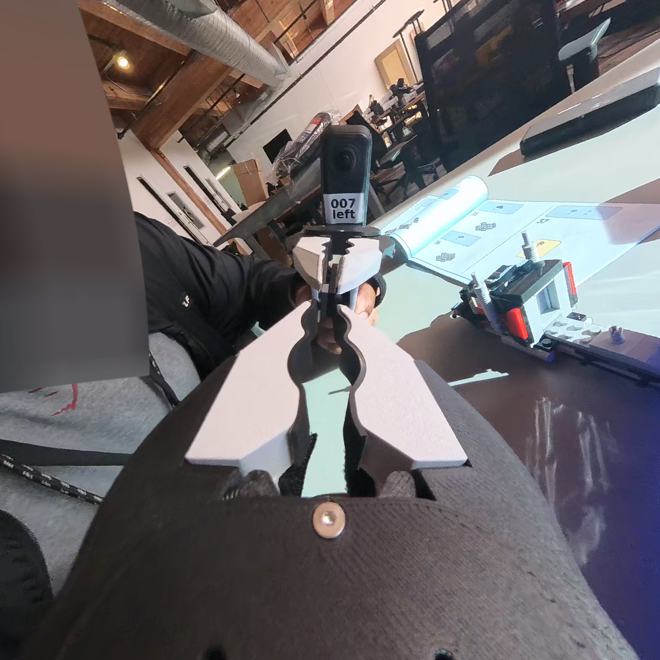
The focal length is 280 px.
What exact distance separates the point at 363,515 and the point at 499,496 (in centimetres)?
3.1

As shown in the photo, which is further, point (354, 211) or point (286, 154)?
point (286, 154)

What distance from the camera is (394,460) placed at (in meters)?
0.066

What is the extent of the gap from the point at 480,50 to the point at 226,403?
1.519 m

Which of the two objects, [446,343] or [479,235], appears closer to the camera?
[446,343]

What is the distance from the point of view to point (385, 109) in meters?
3.422

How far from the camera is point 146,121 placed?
15.401 ft

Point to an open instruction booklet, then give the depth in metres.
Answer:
(499, 228), 0.307 metres

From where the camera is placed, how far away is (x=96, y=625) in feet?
0.127

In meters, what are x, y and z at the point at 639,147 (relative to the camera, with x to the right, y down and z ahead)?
(0.301, -0.178, 0.269)

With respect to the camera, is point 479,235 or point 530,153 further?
point 530,153

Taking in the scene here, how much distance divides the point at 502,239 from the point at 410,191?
3541 mm

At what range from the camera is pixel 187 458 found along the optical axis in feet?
0.209

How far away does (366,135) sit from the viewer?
22.8 cm

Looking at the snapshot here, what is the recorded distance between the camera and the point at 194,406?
3.01 inches

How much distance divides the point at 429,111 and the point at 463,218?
1.202 meters

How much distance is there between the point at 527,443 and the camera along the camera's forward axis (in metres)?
0.152

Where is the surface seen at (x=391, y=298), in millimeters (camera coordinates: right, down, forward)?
(75, -39, 336)
